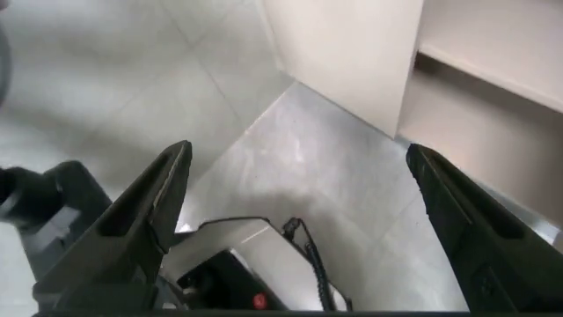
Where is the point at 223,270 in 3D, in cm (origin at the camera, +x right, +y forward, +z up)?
(-15.9, 76.7, -29.8)

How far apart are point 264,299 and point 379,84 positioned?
1.858ft

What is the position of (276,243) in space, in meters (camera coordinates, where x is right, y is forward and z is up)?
(-0.016, 0.754, -0.221)

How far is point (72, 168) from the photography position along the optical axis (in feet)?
1.94

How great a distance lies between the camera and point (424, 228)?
746mm

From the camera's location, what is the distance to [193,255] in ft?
2.61

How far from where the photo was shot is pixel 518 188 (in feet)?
1.39

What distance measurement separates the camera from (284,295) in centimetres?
70.7

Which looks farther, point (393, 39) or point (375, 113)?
point (375, 113)

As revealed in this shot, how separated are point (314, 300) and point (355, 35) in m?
0.58

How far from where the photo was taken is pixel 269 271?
0.74 meters

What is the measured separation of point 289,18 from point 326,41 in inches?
3.45

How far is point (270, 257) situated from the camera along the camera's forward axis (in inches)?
29.38

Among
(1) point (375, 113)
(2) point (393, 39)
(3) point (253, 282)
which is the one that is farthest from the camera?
(3) point (253, 282)

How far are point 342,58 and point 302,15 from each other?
10.1 centimetres

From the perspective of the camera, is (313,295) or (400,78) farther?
(313,295)

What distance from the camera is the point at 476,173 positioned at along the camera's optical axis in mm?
447

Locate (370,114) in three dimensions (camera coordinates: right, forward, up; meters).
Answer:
(0.167, 0.546, 0.084)

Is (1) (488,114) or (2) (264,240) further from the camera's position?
(2) (264,240)

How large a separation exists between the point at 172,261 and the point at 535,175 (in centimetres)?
82.0

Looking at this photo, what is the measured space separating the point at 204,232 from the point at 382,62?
635 millimetres

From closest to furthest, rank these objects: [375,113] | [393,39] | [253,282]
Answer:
[393,39], [375,113], [253,282]

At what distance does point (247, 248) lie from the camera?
0.77 meters
